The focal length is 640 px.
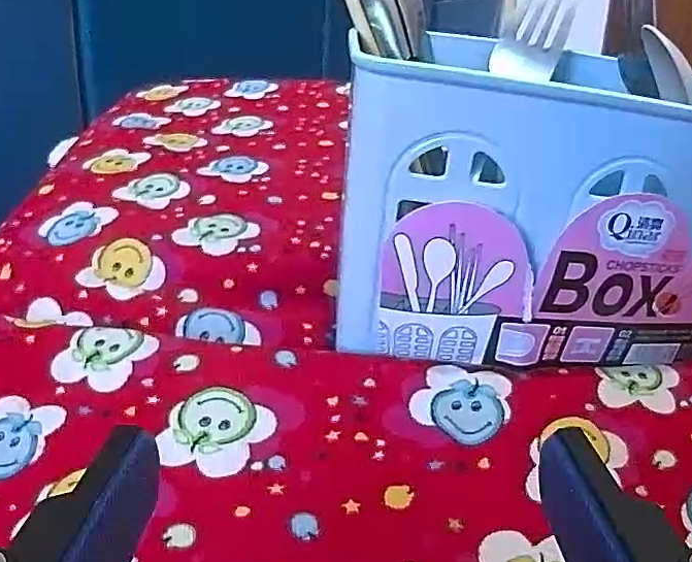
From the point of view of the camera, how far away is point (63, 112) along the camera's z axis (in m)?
0.68

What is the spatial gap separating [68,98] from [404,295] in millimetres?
606

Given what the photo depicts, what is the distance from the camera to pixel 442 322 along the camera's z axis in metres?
0.23

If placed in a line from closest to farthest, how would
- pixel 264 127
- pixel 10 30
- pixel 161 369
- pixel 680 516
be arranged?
pixel 680 516 → pixel 161 369 → pixel 264 127 → pixel 10 30

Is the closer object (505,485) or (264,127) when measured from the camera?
(505,485)

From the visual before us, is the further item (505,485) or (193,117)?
(193,117)

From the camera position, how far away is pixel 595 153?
191 millimetres

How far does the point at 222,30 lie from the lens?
2.729ft

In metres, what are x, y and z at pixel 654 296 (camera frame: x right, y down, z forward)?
(0.117, 0.006, 0.223)

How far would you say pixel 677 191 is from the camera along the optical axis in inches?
7.81

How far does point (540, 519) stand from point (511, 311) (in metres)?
0.08

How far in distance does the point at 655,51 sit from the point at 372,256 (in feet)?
0.41

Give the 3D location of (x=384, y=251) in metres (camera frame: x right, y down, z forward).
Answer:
(0.013, -0.010, 0.216)

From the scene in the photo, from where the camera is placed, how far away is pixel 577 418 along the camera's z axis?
8.37 inches

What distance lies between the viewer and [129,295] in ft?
0.89

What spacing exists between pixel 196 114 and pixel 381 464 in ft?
1.08

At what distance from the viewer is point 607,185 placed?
7.73 inches
